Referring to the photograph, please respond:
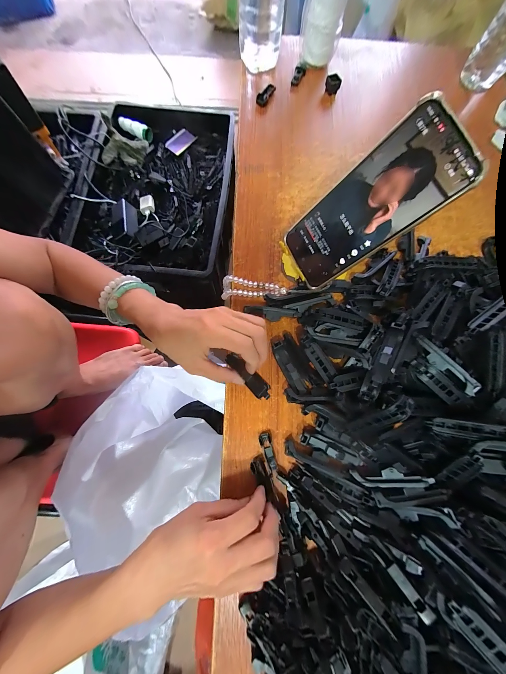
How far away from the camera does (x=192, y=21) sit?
135.1cm

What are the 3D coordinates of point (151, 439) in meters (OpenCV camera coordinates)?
(-0.196, 0.200, 0.452)

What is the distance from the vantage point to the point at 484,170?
6.82 inches

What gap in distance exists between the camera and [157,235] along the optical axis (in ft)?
2.11

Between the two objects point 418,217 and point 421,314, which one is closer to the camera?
point 418,217

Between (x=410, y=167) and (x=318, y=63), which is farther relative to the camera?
(x=318, y=63)

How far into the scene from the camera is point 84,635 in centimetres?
20.7

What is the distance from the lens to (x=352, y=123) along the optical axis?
40.7cm

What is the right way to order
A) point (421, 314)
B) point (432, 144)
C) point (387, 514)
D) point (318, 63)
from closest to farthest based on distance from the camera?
point (432, 144) < point (387, 514) < point (421, 314) < point (318, 63)

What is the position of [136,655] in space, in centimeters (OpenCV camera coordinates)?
(-31.3, 85.7, 62.8)

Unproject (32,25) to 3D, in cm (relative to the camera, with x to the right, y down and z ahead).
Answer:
(-122.7, -173.1, 129.7)

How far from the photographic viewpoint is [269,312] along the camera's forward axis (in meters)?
0.30

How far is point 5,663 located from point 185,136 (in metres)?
1.14

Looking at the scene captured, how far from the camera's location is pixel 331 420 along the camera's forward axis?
10.60 inches

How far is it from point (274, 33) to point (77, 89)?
146.3 cm

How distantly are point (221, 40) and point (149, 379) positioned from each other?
1972mm

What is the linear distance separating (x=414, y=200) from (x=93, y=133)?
3.379ft

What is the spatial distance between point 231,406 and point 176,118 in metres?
0.97

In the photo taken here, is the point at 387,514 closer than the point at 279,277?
Yes

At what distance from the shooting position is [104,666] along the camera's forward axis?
55.5 cm

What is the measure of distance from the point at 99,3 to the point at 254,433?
2.53m

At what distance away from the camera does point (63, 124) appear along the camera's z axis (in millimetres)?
711

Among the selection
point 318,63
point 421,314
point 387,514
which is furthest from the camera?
point 318,63
